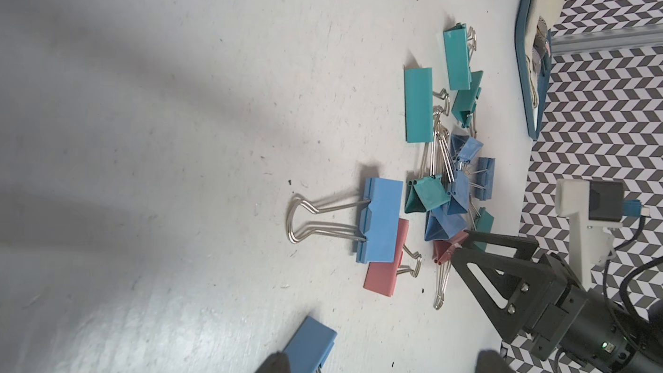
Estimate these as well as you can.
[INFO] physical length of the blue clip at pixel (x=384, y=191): 0.05 m.
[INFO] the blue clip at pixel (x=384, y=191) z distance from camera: 0.20 m.
